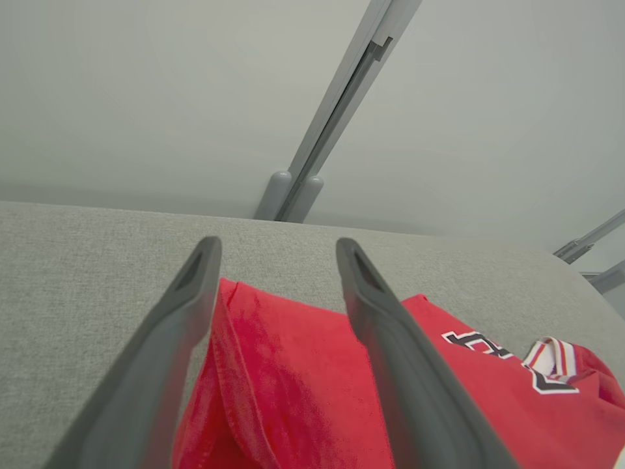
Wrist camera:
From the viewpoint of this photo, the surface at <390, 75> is 495 millimeters away.
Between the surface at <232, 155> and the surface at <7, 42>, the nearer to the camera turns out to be the surface at <7, 42>.
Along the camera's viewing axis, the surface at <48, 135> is 418 millimeters out.
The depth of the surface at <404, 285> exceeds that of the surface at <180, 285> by 245 millimeters.
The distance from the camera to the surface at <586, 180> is 875 millimeters.
